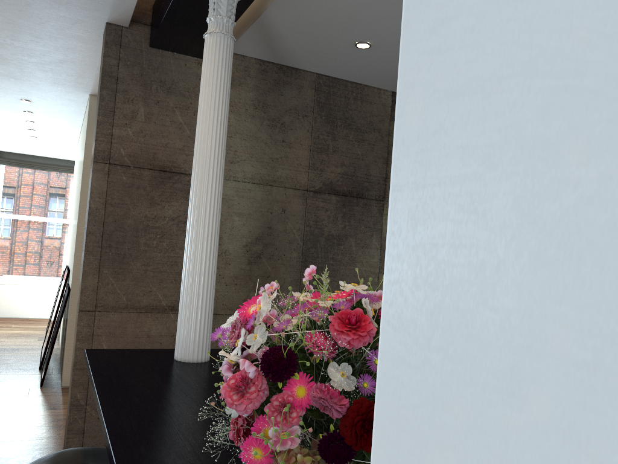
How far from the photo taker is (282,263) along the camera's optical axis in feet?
13.8

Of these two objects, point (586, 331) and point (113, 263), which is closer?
point (586, 331)

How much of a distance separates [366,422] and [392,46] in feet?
10.6

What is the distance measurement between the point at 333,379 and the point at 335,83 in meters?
3.73

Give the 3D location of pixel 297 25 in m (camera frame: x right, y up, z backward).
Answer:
(-0.08, 1.34, -3.48)

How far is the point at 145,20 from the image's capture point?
378cm

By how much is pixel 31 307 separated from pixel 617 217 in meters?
10.9

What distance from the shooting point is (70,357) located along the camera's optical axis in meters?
5.42

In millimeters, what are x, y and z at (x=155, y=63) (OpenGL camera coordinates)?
(-1092, 1196, -3807)

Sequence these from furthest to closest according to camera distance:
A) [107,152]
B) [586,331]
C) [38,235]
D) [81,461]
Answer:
[38,235] → [107,152] → [81,461] → [586,331]

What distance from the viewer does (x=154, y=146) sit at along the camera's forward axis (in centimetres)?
380

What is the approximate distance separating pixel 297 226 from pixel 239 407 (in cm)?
324

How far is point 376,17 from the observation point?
10.8 feet

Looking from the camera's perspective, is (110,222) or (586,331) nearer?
(586,331)

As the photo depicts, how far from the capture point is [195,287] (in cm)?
266

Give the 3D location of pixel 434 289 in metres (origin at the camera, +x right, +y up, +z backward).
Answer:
(0.07, -0.03, -0.30)

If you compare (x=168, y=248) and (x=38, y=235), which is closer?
(x=168, y=248)

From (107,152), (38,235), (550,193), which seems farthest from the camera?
(38,235)

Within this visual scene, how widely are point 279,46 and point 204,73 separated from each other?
1285mm

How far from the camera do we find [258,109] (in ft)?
13.6

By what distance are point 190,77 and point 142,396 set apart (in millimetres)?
2600

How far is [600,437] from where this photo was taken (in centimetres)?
21

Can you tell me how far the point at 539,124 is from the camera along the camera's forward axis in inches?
9.7
